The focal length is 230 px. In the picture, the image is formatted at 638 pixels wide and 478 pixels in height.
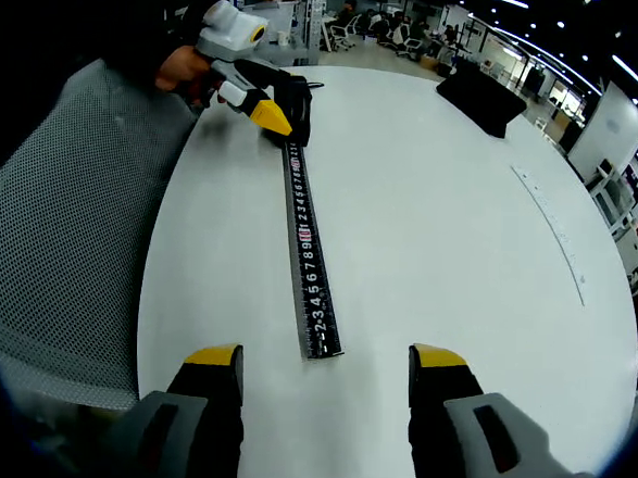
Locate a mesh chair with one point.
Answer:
[61, 223]

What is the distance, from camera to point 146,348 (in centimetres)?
14.2

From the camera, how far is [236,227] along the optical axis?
0.700 ft

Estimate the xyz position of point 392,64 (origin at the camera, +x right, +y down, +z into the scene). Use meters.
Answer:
(1.158, -2.737, 2.715)

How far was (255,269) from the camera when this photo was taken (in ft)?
0.627

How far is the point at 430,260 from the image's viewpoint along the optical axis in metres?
0.206

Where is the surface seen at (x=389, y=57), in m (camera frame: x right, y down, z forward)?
(1.257, -3.242, 3.012)

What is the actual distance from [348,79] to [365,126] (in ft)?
0.783

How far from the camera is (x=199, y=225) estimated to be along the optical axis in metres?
0.212

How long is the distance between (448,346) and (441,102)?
0.554 m

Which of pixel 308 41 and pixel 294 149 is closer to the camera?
pixel 294 149

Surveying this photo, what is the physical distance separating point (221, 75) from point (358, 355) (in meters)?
0.321

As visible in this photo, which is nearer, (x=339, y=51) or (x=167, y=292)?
(x=167, y=292)

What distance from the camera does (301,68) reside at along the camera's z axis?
1.613 ft

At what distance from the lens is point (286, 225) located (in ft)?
0.712

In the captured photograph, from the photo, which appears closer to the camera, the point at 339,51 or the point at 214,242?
the point at 214,242

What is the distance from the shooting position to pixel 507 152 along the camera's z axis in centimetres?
36.0

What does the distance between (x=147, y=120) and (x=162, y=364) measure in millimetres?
305
